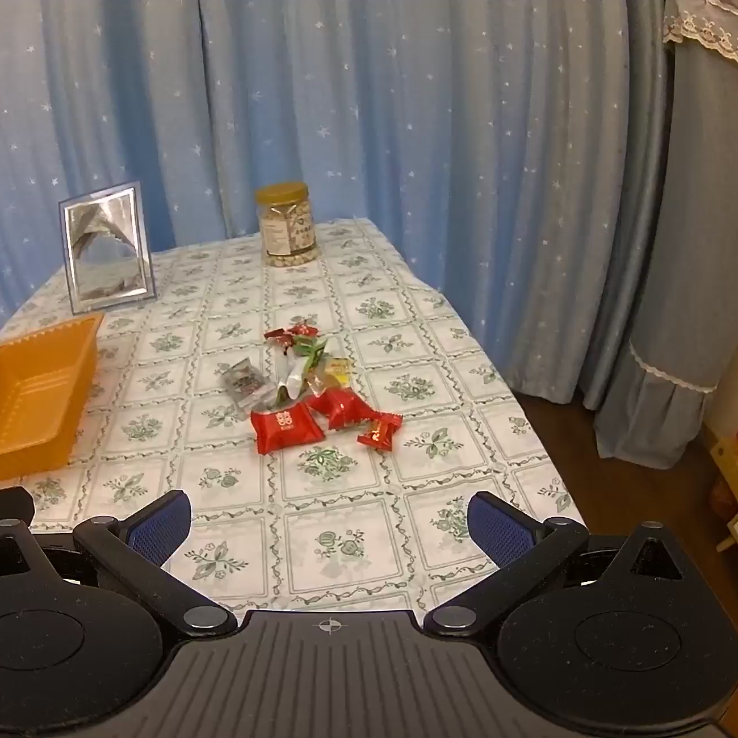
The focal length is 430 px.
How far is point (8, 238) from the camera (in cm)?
83.7
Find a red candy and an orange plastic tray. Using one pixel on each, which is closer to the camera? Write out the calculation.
Red candy: pixel (290, 426), depth ~ 39.9 cm
Orange plastic tray: pixel (13, 424), depth ~ 47.0 cm
Comparison: 39.9 < 47.0
Closer to the camera: red candy
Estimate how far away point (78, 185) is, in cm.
81.1
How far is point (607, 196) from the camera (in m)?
0.94
